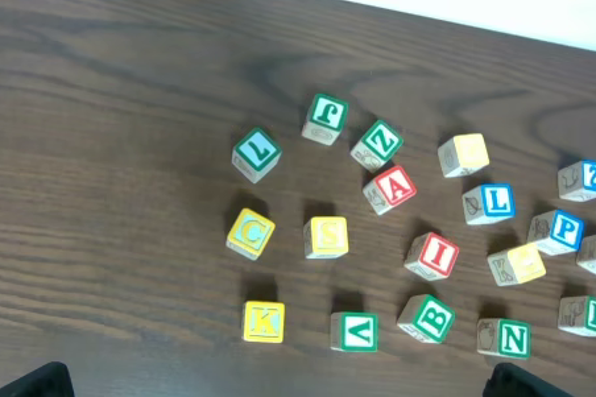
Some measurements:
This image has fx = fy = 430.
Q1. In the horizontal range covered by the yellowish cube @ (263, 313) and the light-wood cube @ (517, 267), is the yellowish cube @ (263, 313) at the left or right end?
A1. left

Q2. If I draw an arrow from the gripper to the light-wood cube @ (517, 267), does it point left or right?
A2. right

